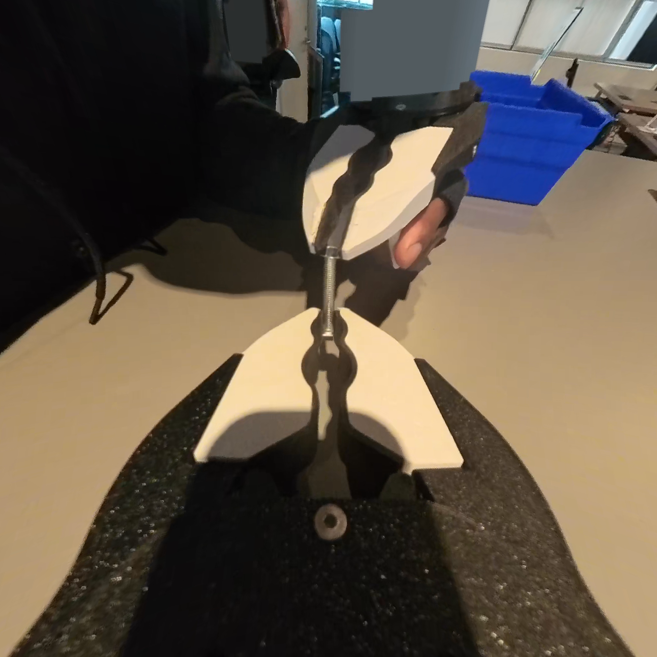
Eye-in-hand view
<question>please estimate depth for the surface at (77, 71)</question>
<answer>7.0 in</answer>
<question>How far is the surface at (614, 245) from me, looking through this camera?</question>
<answer>12.9 in</answer>
<question>Is the surface at (640, 93) in front of the surface at (12, 535), as seen from the camera?</question>
<answer>no</answer>
<question>What distance separates the surface at (237, 428) from the camera?</question>
<answer>2.7 in</answer>
<question>Estimate how far from the lens the surface at (370, 439) is.</question>
<answer>2.6 in</answer>
<question>I want to know how far the surface at (532, 362) is from the camera.</question>
<answer>8.4 in</answer>
